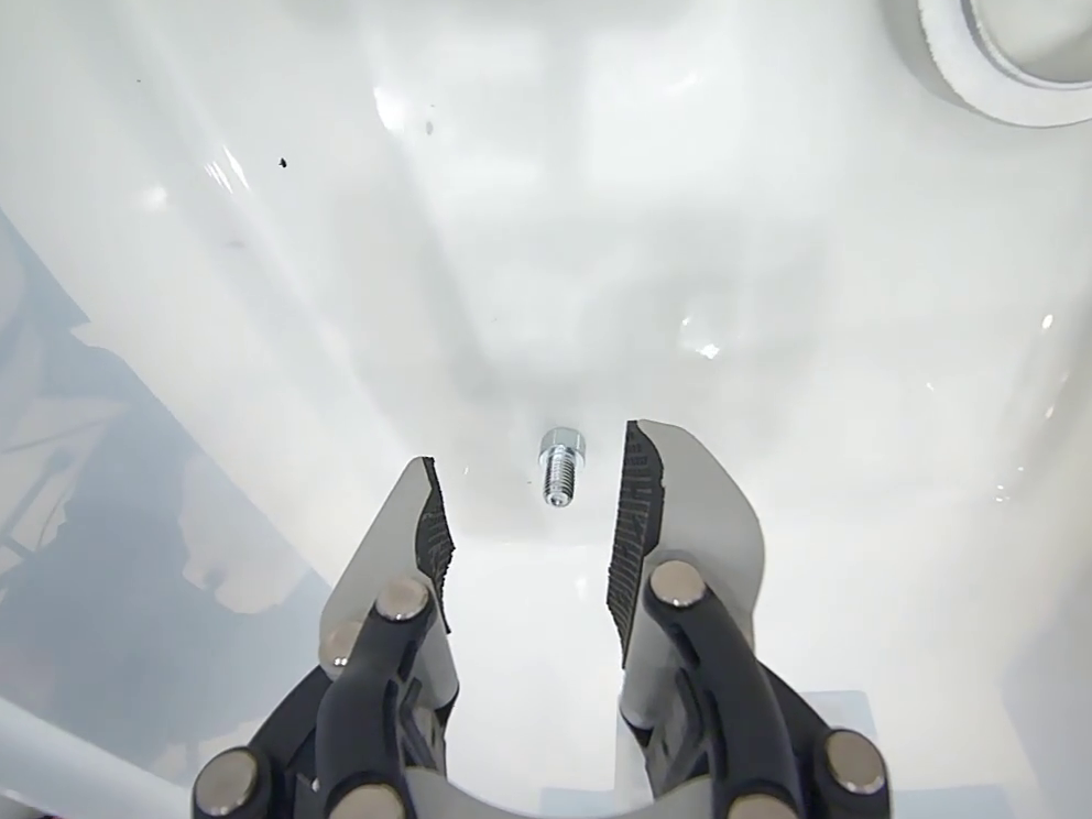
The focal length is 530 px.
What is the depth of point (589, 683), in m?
0.26
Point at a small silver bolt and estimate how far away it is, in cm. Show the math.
Location: (560, 463)
Endpoints: (552, 507), (566, 427)
Size in pixels = √((566 − 552)² + (507 − 427)²) = 81 px
Actual size ≈ 2.2 cm
Distance = focal length × actual size / size in pixels = 530 × 2.2 / 81 = 14.4 cm
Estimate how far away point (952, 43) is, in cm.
6.9
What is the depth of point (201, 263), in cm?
11.6
